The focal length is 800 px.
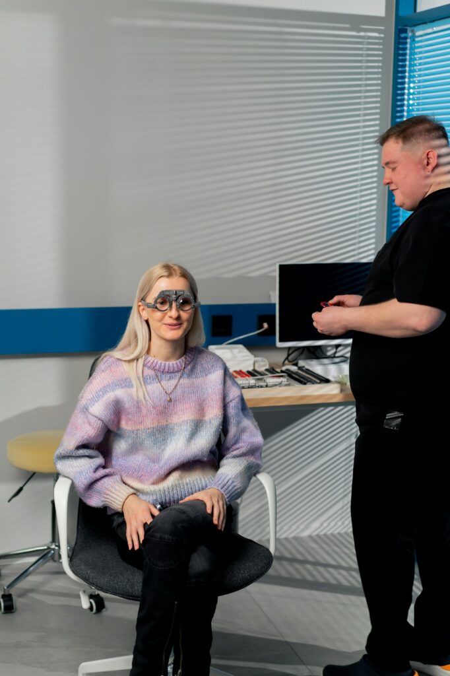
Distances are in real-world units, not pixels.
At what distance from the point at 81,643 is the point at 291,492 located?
1.35 metres

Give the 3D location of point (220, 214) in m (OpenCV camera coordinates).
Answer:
(-0.02, -0.54, 3.49)

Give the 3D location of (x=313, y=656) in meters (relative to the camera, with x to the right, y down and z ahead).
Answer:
(0.30, 1.09, 2.73)

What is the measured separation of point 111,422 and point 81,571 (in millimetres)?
429

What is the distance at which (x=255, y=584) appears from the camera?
3301 millimetres

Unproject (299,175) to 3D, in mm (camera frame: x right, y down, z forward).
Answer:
(333, -728, 3598)

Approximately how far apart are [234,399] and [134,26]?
66.2 inches

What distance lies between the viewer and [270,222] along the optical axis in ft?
11.8

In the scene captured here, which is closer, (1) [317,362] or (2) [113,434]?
(2) [113,434]

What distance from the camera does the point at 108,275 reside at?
3.37 metres

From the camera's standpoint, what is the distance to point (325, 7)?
354cm

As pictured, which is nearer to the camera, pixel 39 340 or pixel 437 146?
pixel 437 146

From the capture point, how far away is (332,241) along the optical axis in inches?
147

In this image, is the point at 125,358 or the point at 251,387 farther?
the point at 251,387

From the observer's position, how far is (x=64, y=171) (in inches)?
128

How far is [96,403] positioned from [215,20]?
72.9 inches

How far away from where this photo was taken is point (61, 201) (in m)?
3.27

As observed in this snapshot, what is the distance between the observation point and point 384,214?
12.5ft

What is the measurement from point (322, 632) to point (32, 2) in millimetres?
2618

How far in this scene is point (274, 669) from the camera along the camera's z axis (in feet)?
8.69

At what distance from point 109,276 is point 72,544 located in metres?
1.16
